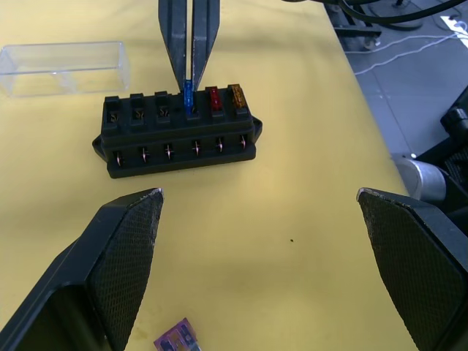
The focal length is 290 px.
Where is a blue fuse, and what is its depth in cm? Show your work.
Position in the image: (187, 85)
Opposite edges: (188, 80), (188, 113)
Size in pixels = 113 - 80 = 33 px
Physical size ~ 2.0 cm
Depth = focal length * physical size / size in pixels = 290 * 2.0 / 33 = 17.6 cm
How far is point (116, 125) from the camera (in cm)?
17.6
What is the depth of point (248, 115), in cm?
18.6
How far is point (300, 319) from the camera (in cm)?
14.6
